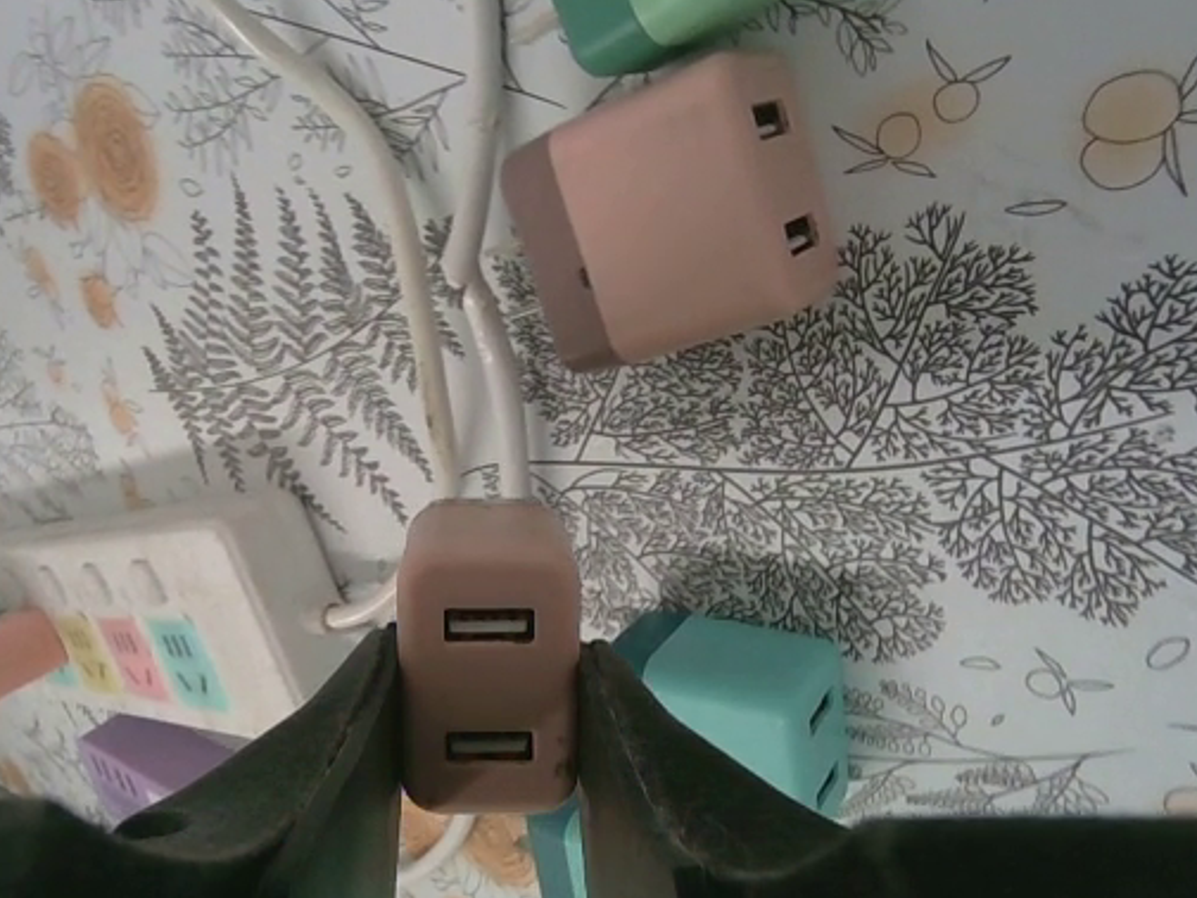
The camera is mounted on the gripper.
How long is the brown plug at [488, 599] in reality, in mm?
The longest measurement of the brown plug at [488, 599] is around 45 mm.
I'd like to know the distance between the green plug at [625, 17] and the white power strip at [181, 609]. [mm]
Measured point to point, the green plug at [625, 17] and the white power strip at [181, 609] are 229 mm apart.
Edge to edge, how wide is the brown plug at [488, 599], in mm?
To fit around the brown plug at [488, 599], the fingers should spread 25 mm.
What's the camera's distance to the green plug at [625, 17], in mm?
The distance between the lens and the green plug at [625, 17] is 136 mm.
